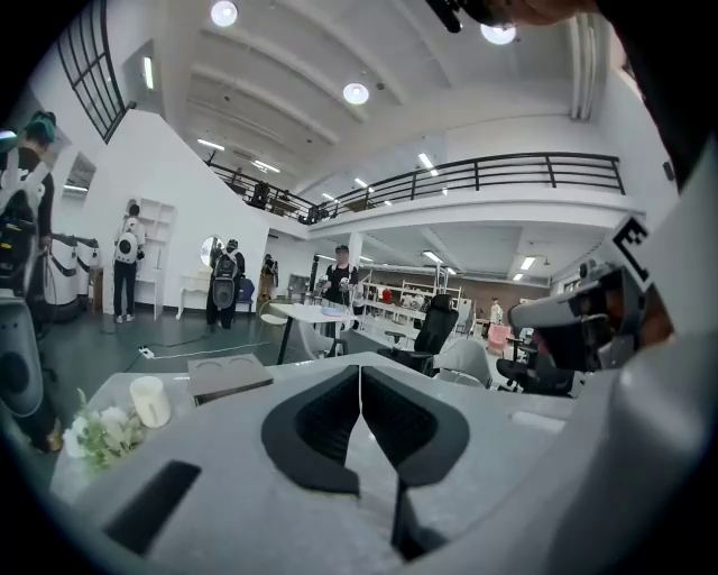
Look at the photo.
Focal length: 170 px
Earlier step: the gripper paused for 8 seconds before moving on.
1. Distance of the spot at x=250, y=229 from the lens?
Roughly 3.16 m
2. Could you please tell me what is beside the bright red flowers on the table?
The flowers are white, not red; a white cup-like object is beside them.
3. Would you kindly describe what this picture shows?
It is a wide fisheye view over a table in a large, white-walled indoor workspace, with a gripper in front and people standing in the background.
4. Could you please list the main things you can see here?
I can see a black two-fingered gripper, a table with white flowers and a white cup-like object, several people, office chairs, shelves and an upper level with black railings.
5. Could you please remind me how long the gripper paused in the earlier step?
8 seconds.
